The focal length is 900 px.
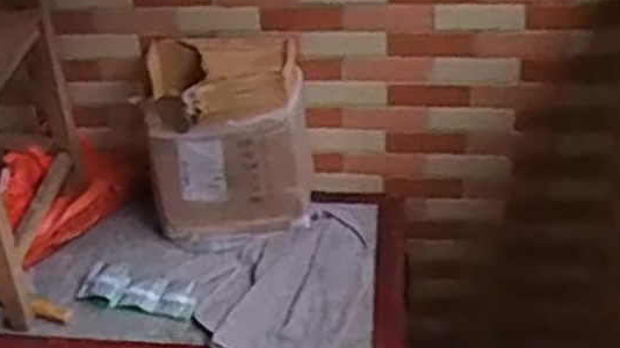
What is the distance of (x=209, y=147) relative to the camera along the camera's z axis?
1.524m

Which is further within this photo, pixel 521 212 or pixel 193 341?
pixel 521 212

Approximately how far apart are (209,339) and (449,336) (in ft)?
2.367

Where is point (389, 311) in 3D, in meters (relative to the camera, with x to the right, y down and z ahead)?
(0.128, 0.225, 1.510)

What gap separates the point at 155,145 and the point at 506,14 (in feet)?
2.140

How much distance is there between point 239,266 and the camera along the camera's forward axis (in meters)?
1.546

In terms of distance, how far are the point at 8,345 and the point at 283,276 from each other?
481mm

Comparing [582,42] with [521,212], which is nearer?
[582,42]

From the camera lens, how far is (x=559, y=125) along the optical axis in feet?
5.543

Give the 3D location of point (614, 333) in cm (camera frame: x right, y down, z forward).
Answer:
(58.5, 30.7, 183.0)

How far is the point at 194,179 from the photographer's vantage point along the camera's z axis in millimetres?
1558

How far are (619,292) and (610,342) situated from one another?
114 mm

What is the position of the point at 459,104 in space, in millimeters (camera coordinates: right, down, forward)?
(270, -127, 1677)

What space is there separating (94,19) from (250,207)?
435 millimetres

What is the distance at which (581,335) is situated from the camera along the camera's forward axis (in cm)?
187.9

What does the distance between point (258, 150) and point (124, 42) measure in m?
0.344

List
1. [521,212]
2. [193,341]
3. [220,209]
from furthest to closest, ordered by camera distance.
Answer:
1. [521,212]
2. [220,209]
3. [193,341]

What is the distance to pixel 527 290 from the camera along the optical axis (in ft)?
6.210

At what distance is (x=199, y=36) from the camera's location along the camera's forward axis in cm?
163.7

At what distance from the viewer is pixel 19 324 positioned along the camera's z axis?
1448 millimetres

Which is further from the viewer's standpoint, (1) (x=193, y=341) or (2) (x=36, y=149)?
(2) (x=36, y=149)

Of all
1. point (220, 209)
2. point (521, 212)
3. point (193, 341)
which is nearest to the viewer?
point (193, 341)

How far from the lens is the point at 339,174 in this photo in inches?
69.34
